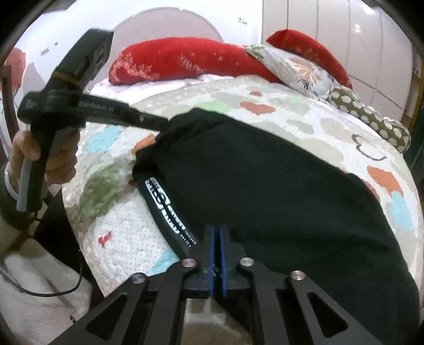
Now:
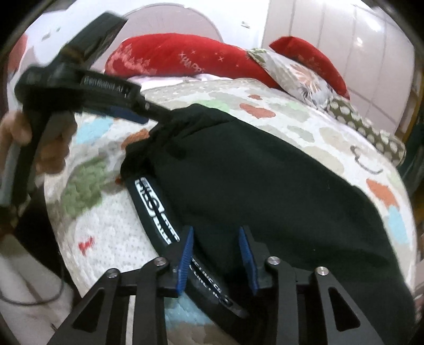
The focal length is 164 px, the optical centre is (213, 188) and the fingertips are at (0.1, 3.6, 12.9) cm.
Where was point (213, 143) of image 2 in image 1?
[210, 145]
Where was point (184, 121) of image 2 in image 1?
[183, 127]
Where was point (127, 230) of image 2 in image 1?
[140, 222]
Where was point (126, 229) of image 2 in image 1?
[139, 222]
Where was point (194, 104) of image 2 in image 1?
[193, 109]
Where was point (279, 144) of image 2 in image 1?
[273, 141]
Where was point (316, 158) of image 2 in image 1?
[314, 149]
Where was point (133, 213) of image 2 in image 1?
[145, 207]
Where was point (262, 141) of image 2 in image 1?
[257, 139]
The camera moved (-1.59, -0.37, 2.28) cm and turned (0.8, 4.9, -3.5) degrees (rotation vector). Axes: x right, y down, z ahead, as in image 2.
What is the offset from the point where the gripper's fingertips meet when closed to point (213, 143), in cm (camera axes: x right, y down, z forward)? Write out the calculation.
In image 1: (210, 145)
Lens distortion: small
Corrected for the turn = (210, 145) rotated by (-0.8, -4.9, 3.5) degrees = (199, 147)
Shift in x = 199 - 213 = -14 px
Pixels from centre = 199 - 213 = -14 px
Depth = (focal length * move right - pixels from centre * move ahead) / shift = (164 * (-1.59) - (-14) * 2.28) / (-14) = (-260.76 - (-31.92)) / (-14) = -228.84 / (-14) = 16.3 cm
Right of the camera ~ 0.1 cm
Down from the camera ~ -4.7 cm
From the fingertips = (right, down, depth) - fingertips = (0.1, -4.7, 16.3) - (0.1, 3.6, 12.9) = (0.0, -8.3, 3.4) cm
Between the fingers? no
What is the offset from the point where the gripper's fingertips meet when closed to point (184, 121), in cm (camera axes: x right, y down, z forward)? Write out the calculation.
In image 1: (183, 127)
Lens distortion: too large to triangulate
Depth ~ 19.1 cm
Right of the camera ~ -3.6 cm
Down from the camera ~ -8.4 cm
From the fingertips = (right, down, depth) - fingertips = (-3.6, -8.4, 19.1) - (0.1, 3.6, 12.9) = (-3.7, -12.0, 6.2) cm
Between the fingers? no
